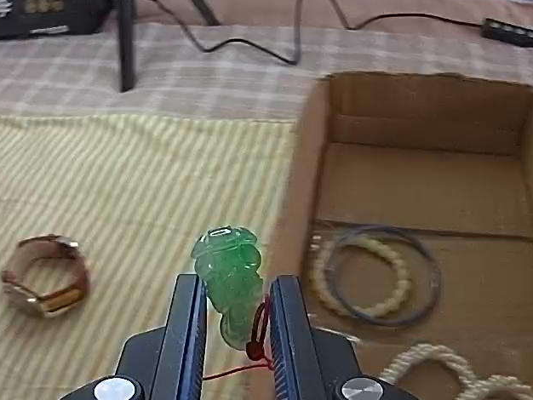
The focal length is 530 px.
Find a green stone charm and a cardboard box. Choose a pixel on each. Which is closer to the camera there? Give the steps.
Green stone charm: pixel (226, 256), depth ≈ 13.2 cm
Cardboard box: pixel (467, 163), depth ≈ 35.5 cm
Compare the depths: 13.2 < 35.5
Closer to the camera: green stone charm
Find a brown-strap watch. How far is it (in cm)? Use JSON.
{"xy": [37, 248], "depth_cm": 34.2}
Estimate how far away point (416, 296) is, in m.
0.290
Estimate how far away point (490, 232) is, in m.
0.310
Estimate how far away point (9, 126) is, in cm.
46.6
